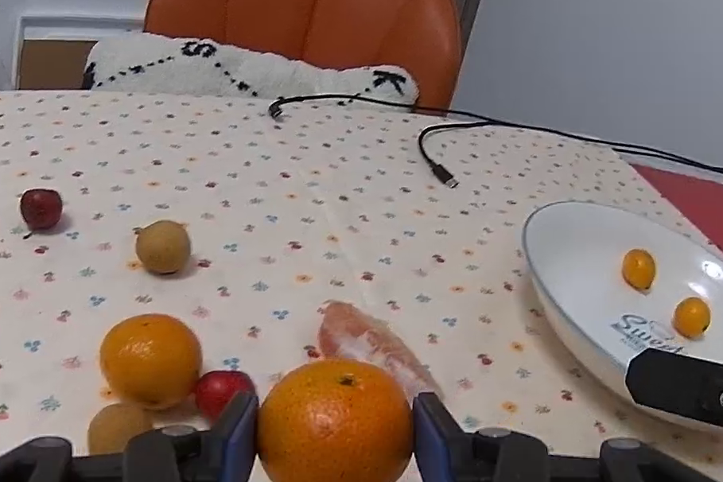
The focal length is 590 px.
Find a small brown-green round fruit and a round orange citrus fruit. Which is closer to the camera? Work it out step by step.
Small brown-green round fruit: at (165, 242), depth ≈ 27.7 cm
Round orange citrus fruit: at (333, 425), depth ≈ 13.4 cm
Compare the depths: 13.4 < 27.7
Closer to the camera: round orange citrus fruit
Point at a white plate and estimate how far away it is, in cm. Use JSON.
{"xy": [576, 246], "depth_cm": 36.3}
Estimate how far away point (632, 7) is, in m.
1.118
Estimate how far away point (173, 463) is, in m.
0.092
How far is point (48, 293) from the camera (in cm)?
25.6
